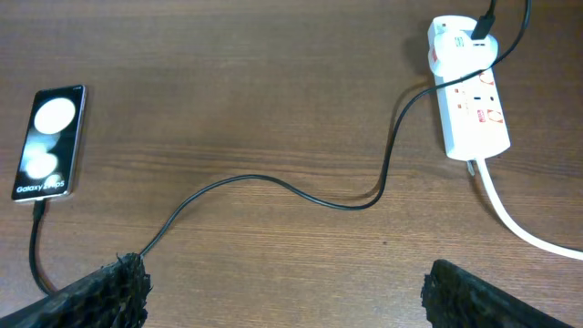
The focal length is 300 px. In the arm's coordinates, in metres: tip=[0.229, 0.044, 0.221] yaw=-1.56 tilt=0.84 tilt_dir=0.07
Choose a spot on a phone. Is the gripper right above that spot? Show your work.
Phone: at (46, 172)
Going straight down, the gripper lands at: (302, 286)
Offset right in the picture ≈ -0.324 m
Offset up in the picture ≈ 0.130 m
Picture right, in the arm's axes = (cos(yaw), sin(yaw)) = (cos(-1.56), sin(-1.56)) = (0.011, -1.000)
Picture up, in the arm's axes = (-sin(yaw), cos(yaw)) = (1.000, 0.011)
Move = offset right * picture right + offset up * picture up = -0.324 * (0.011, -1.000) + 0.130 * (1.000, 0.011) = (0.126, 0.325) m
New position = tip + move = (0.229, 0.044) + (0.126, 0.325) = (0.355, 0.369) m
Distance to move = sqrt(0.126^2 + 0.325^2) = 0.349 m
Lined up (within 0.02 m)? 0.349 >= 0.02, so no
